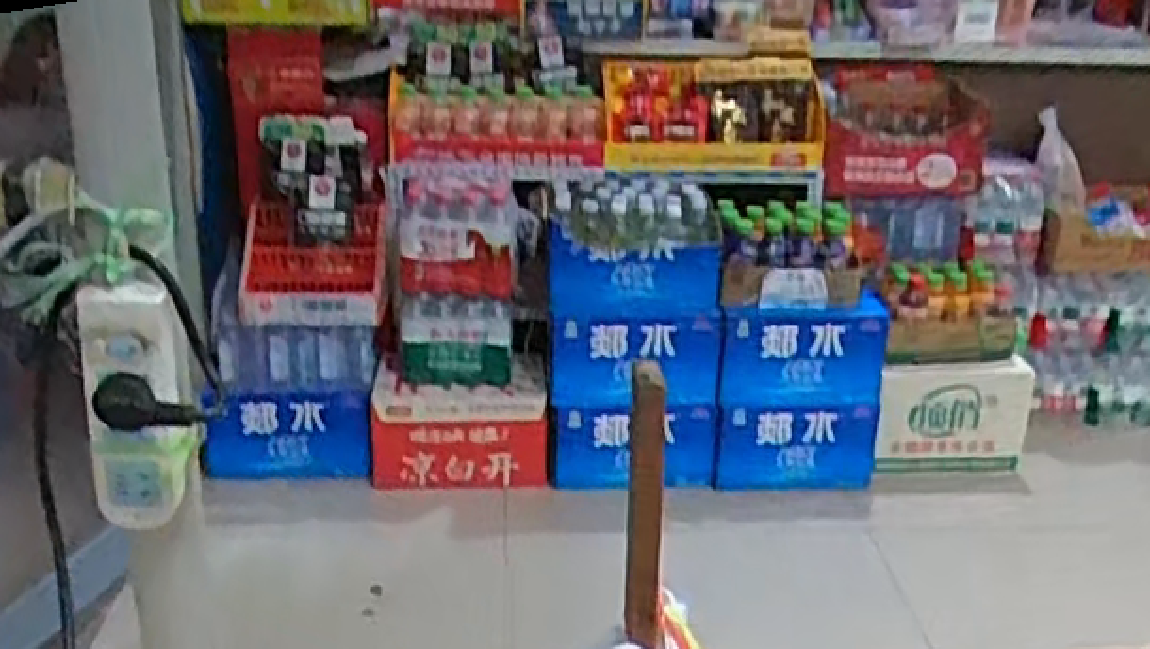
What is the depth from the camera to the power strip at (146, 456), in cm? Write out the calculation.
Opposite edges: (128, 282), (154, 529)
Real size parallel to the image plane ≈ 16.1 cm
Apparent size = √((154 − 128)² + (529 − 282)²) = 248 px
Focal length ≈ 1150 px
Depth = focal length × real size ÷ apparent size = 1150 × 16.1 ÷ 248 = 74.7 cm
